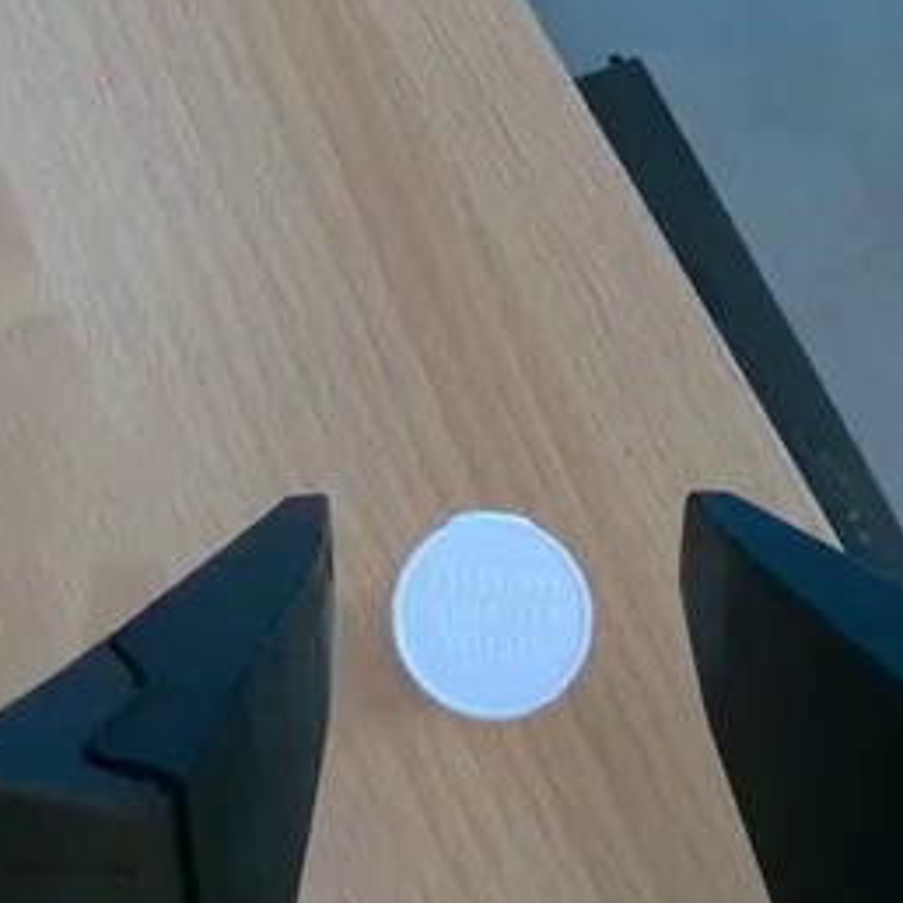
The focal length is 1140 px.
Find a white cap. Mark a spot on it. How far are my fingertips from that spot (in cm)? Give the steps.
Where the fingertips would meet: at (531, 540), depth ≈ 10.9 cm
White cap: at (491, 589), depth ≈ 14.7 cm
Forward = object depth - fingertip depth = 14.7 - 10.9 = 3.8 cm
Right of the fingertips ≈ -0.1 cm
Down from the fingertips ≈ 1.3 cm
Total distance = √(forward² + right² + down²) = √(3.8² + (-0.1)² + 1.3²) = 4.0 cm
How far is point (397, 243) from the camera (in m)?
0.23
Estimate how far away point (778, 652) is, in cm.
8.5
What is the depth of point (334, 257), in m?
0.23
